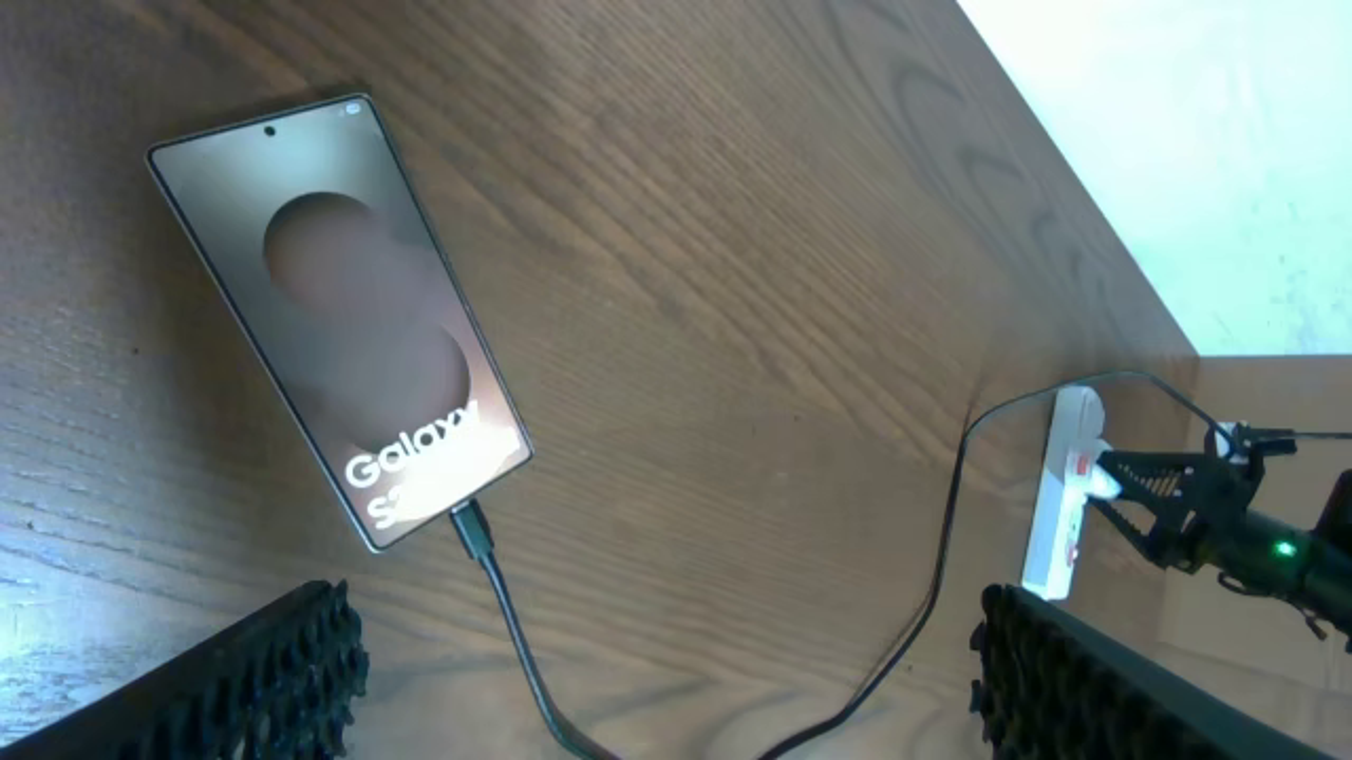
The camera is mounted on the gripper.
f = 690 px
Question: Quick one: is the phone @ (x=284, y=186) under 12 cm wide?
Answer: yep

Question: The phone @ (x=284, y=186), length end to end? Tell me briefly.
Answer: Measured along its longest side, the phone @ (x=284, y=186) is about 15.7 cm.

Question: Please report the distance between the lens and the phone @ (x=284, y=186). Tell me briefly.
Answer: In this image, the depth of the phone @ (x=284, y=186) is roughly 24.1 cm.

